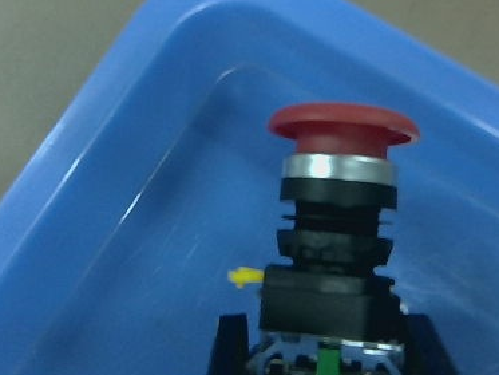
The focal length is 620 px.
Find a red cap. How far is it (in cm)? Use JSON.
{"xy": [325, 127], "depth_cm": 14.3}
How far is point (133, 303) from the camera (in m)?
0.20
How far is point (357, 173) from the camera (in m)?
0.14
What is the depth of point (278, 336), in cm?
13.5
